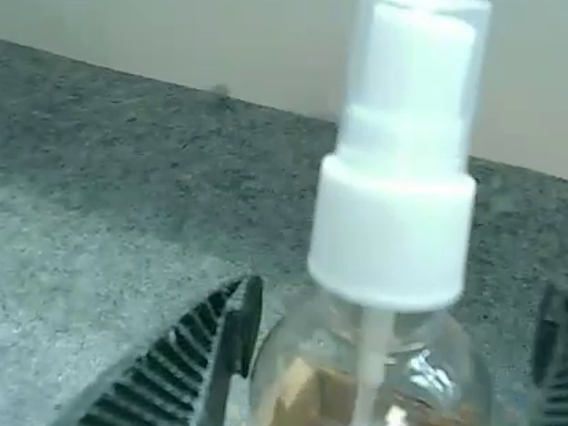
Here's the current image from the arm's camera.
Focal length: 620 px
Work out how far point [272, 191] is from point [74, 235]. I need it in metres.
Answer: The distance is about 0.084m.
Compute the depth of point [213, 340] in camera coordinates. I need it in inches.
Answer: About 4.1in from the camera.
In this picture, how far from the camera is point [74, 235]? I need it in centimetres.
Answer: Estimated at 25.9cm.
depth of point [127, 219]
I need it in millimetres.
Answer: The camera is 266mm from point [127, 219].
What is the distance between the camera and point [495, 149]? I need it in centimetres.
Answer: 29.0cm or so.
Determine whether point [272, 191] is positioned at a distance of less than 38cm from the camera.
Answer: Yes.
